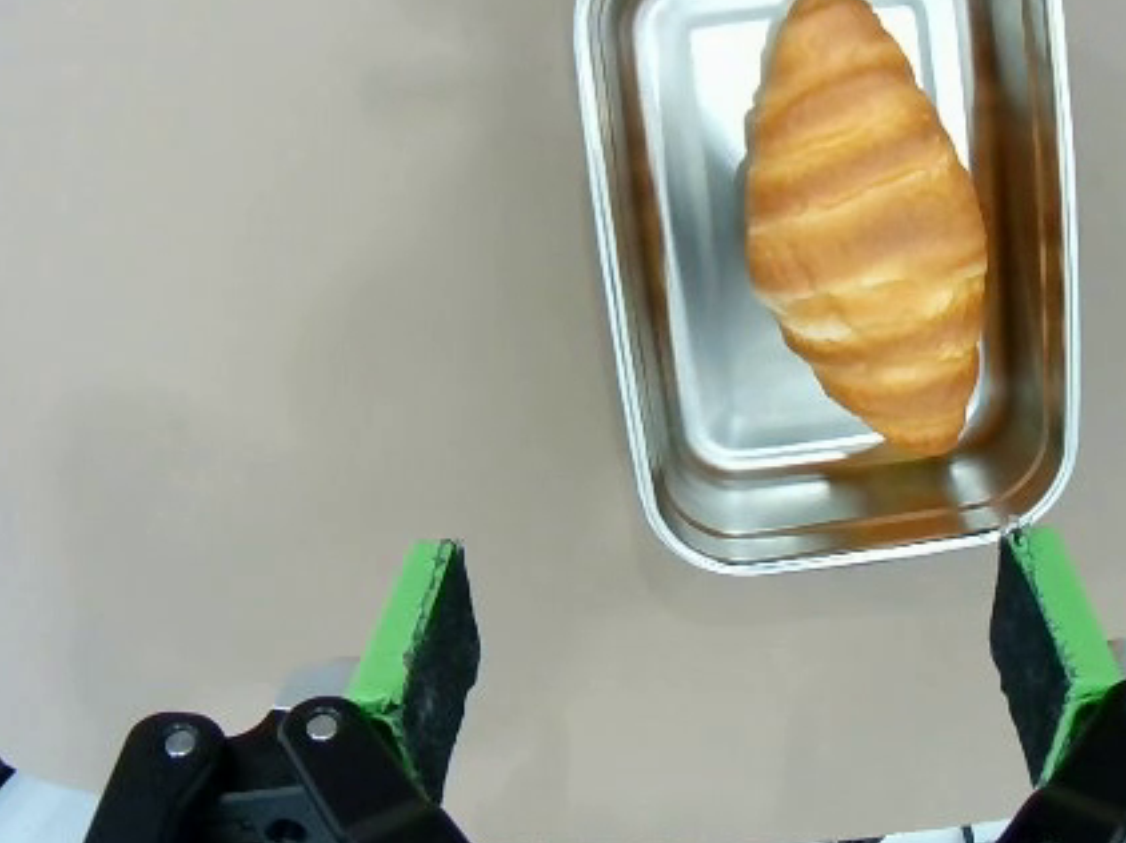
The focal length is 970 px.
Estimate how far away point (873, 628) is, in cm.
34.2
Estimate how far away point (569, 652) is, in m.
0.345
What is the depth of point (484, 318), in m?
0.312
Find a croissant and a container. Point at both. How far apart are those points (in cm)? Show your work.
Croissant: at (865, 249), depth: about 25.8 cm
Container: at (764, 476), depth: about 32.5 cm
Offset in the image plane: about 7.8 cm
Depth offset = 32.5 - 25.8 = 6.7 cm
Total distance = sqrt(offset in the image plane^2 + depth offset^2) = sqrt(7.8^2 + 6.7^2) = 10.3 cm
